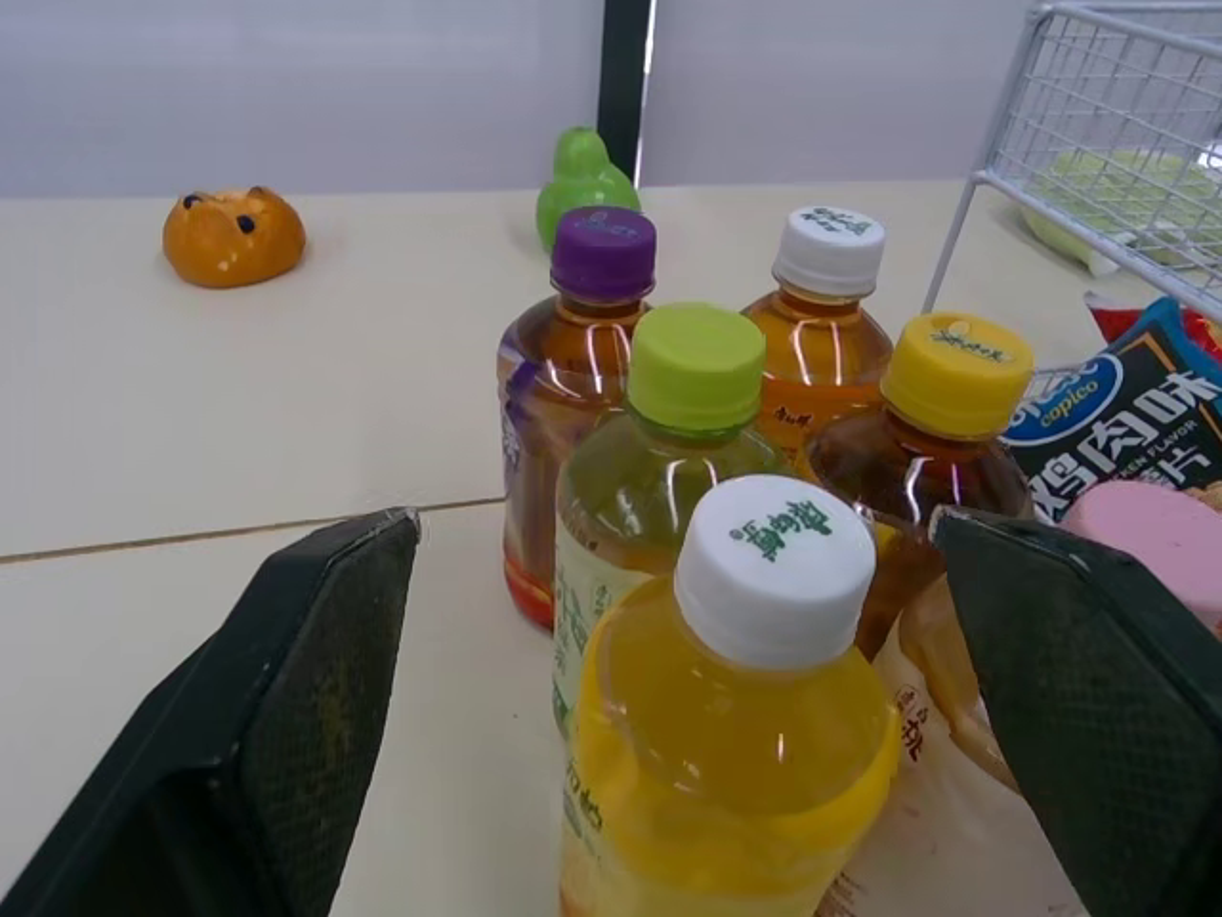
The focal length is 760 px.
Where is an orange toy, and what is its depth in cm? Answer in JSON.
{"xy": [231, 237], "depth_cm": 46.1}
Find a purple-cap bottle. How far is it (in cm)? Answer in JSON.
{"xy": [604, 253], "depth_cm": 20.3}
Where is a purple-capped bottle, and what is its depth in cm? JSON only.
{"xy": [562, 358], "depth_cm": 22.0}
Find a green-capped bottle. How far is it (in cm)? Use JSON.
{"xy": [634, 482], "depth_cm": 17.2}
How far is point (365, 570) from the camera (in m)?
0.081
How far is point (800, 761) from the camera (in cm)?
11.6
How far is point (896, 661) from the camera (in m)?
0.160
